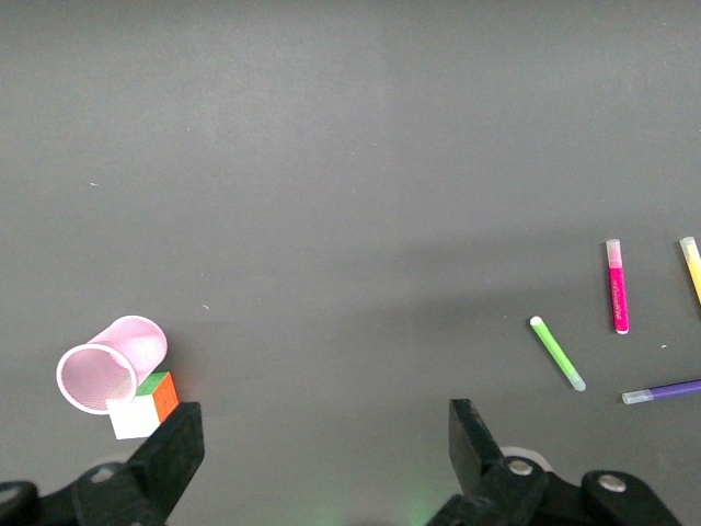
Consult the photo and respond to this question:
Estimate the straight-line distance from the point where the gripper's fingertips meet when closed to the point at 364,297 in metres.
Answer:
0.399

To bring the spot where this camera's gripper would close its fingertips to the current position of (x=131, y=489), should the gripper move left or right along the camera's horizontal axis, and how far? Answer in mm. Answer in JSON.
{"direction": "left", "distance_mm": 42}

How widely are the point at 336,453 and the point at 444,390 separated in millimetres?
184

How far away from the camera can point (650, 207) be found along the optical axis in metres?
0.535

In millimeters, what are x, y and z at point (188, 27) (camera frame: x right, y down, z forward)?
(-187, -271, 476)

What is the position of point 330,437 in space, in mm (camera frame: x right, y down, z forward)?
(-34, 248, 618)

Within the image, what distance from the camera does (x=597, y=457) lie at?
0.630m

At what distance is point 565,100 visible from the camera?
50.1 centimetres

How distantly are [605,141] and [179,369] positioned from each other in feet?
2.060

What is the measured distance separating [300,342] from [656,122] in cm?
52.3

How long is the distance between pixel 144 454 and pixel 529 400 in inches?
23.38

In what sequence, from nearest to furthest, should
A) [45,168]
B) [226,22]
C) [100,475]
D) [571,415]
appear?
[100,475] < [226,22] < [45,168] < [571,415]

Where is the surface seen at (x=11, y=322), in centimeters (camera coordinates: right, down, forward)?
(-46.0, 7.4, 56.5)

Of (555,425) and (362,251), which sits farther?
(555,425)

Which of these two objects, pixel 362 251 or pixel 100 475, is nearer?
pixel 100 475

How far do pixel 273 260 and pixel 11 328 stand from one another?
0.370m

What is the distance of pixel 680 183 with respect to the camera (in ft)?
1.732

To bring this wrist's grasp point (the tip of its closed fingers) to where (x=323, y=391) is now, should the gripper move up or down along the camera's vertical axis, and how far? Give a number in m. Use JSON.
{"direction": "down", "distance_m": 0.112}

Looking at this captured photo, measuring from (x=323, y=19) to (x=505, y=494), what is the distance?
1.670 ft

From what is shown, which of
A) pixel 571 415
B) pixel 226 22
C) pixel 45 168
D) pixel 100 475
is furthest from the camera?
pixel 571 415

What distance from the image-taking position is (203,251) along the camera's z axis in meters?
0.544

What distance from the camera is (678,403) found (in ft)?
1.993

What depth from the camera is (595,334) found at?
0.580 m

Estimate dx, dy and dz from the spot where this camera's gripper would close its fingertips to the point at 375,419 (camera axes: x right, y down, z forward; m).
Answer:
(0.041, 0.156, 0.446)

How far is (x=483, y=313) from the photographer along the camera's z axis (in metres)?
0.570

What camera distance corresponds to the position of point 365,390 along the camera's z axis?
598 mm
